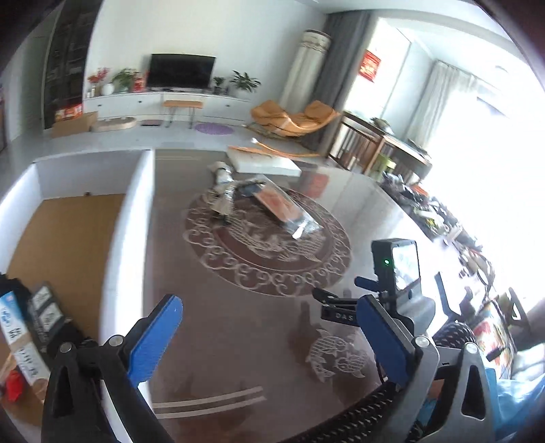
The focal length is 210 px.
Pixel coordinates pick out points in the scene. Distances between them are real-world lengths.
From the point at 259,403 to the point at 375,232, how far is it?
512 mm

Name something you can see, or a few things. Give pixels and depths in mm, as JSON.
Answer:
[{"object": "box", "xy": [126, 239], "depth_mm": 177}]

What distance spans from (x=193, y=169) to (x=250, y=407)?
0.513 metres

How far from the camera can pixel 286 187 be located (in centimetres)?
55.7

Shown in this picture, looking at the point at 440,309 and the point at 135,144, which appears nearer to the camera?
the point at 440,309

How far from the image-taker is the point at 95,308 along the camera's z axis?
195mm

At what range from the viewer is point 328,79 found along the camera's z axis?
6.901 ft

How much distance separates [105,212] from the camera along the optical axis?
310mm

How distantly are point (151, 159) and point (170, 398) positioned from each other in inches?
14.03

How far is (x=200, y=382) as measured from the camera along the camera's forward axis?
0.608 ft

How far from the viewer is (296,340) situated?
10.16 inches

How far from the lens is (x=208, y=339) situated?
22.8 cm

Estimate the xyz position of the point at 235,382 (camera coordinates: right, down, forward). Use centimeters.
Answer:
(-3.6, 16.6, 19.7)

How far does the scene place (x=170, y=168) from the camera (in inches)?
18.68

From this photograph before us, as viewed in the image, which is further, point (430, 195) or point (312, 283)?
point (430, 195)

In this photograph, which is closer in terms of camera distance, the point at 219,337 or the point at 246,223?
the point at 219,337

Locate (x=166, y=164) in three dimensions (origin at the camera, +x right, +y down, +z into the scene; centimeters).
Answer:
(-26.3, -19.1, 48.3)

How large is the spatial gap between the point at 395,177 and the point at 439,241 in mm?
443
